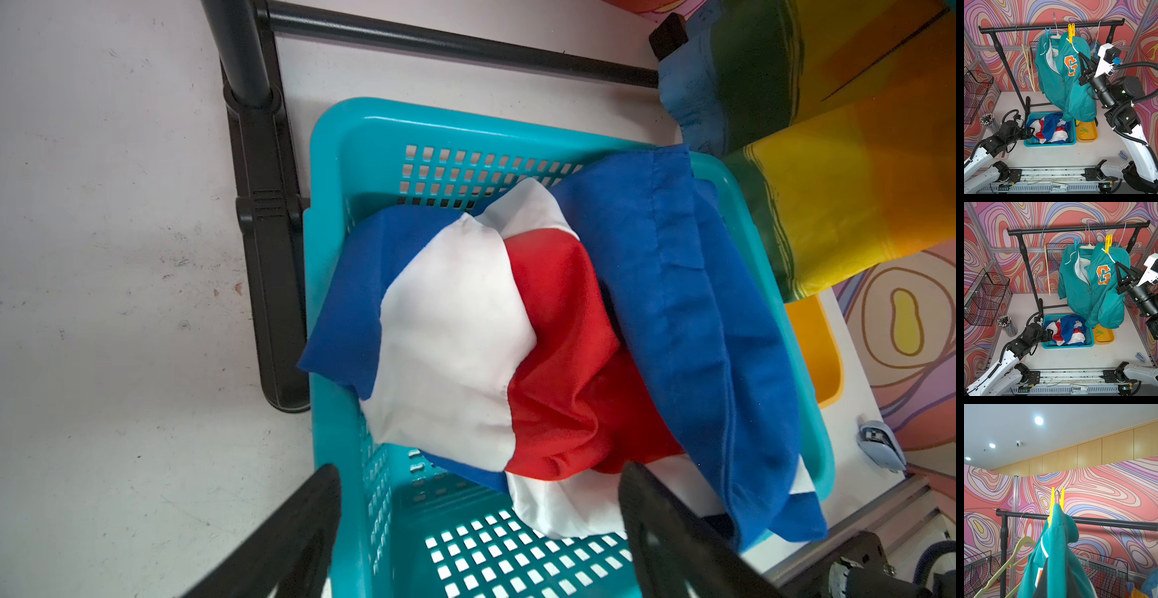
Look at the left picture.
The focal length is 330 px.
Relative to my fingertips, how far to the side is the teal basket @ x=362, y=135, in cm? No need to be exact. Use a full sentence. With respect to the gripper tips, the lateral displacement of the teal basket @ x=362, y=135 is 6 cm left.
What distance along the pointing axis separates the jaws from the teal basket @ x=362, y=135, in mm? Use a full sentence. Counting only the direction the gripper points, the teal basket @ x=362, y=135 is ahead of the jaw tips by 138 mm.
